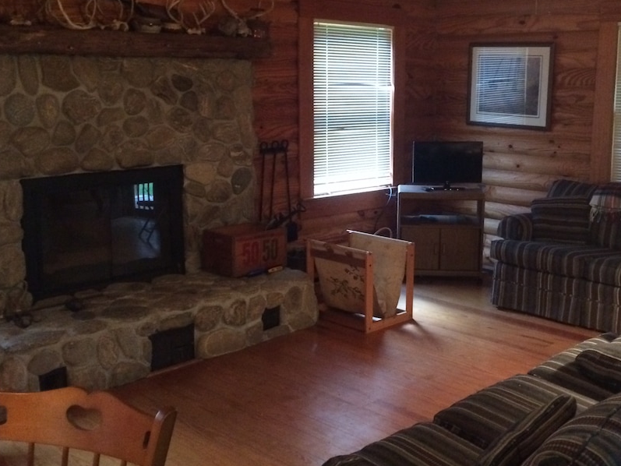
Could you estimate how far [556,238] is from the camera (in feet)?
17.7

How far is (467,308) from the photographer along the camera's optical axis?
552 cm

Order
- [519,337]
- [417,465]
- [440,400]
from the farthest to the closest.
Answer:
[519,337], [440,400], [417,465]

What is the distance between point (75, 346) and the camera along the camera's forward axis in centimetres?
400

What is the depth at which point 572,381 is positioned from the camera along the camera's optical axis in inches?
122

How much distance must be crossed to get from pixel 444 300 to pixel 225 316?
6.00 feet

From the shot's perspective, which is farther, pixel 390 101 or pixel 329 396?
pixel 390 101

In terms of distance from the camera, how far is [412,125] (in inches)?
260

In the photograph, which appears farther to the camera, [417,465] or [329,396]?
[329,396]

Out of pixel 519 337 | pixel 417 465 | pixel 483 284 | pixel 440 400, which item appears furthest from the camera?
pixel 483 284

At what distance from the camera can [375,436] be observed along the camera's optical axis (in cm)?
362

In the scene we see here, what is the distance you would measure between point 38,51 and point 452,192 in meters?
3.14

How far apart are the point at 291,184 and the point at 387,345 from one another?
4.87ft

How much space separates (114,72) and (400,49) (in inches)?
103

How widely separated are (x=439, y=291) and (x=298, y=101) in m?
1.76

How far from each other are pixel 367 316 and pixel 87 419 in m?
1.81

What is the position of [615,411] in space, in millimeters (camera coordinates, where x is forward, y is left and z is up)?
(1882, -731, -426)

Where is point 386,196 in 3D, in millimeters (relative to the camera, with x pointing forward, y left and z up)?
(6401, -619, 294)

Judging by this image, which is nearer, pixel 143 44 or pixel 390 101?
pixel 143 44

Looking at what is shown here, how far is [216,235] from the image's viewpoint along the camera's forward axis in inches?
197

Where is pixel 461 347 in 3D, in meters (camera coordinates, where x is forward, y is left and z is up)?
(4.73, -0.90, -0.69)

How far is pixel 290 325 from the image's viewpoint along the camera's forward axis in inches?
197

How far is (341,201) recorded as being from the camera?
19.8ft
